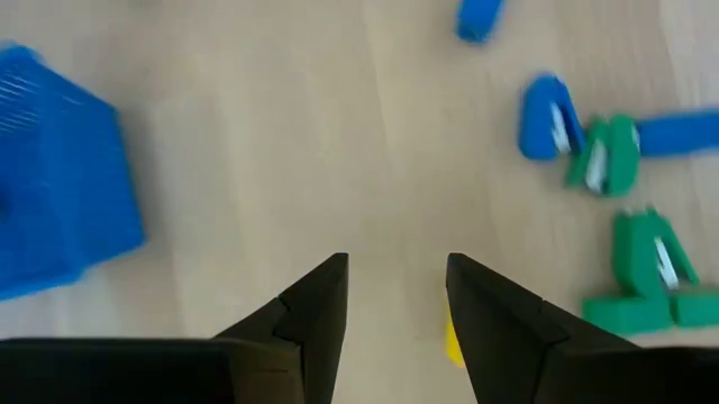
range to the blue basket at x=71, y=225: 0.163 meters
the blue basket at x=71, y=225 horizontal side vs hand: left
